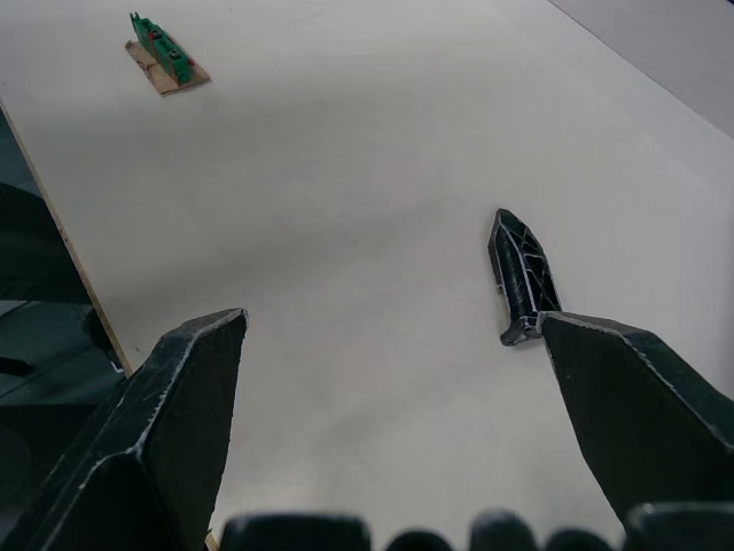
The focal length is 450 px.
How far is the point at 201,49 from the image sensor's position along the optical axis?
10.35 inches

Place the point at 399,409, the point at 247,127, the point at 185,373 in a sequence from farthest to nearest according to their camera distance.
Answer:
the point at 247,127, the point at 399,409, the point at 185,373

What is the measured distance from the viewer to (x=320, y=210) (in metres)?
0.213

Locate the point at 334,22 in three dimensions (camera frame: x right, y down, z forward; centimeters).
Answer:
(-2.3, -16.7, 29.7)

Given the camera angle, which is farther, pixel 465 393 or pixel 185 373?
pixel 465 393

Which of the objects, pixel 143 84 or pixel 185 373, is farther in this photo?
pixel 143 84

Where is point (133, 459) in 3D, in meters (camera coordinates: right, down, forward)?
(-0.029, 0.023, 0.056)

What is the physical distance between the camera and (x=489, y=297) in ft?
0.659

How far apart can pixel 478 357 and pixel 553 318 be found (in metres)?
0.090

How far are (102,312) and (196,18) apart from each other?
0.202m

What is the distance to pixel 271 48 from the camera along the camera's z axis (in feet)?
0.892

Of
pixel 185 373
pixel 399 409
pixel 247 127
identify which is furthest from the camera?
pixel 247 127

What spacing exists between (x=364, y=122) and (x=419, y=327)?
12.5cm

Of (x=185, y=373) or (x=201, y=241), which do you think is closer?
(x=185, y=373)

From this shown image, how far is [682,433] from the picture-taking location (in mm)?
62

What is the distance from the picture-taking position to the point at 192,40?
266 millimetres

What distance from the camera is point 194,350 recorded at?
0.072 m

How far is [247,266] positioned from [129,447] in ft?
0.463

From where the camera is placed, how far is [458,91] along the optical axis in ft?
0.910

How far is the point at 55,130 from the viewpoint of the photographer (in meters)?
0.217

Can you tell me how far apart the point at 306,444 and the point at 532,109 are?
236 mm

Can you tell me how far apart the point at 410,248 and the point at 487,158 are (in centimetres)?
7.9

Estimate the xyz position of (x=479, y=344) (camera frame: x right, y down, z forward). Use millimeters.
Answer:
(46, 30, 188)
